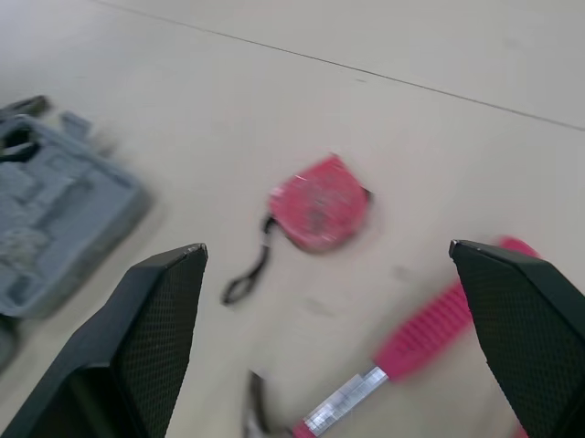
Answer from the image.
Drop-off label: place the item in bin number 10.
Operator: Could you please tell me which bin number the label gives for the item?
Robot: Bin number 10
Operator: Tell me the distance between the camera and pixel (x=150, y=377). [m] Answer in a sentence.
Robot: The distance between the lens and pixel (x=150, y=377) is 0.064 m.
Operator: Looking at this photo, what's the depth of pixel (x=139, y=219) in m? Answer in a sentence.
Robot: In camera coordinates, pixel (x=139, y=219) has a depth of 0.258 m.
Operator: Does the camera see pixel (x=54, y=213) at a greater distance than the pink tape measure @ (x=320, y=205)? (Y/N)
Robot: Y
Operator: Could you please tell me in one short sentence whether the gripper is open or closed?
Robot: The gripper is open.
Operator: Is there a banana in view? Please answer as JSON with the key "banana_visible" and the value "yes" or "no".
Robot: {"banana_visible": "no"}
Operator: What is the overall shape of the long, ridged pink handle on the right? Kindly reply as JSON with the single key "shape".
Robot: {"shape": "elongated with a rounded end"}
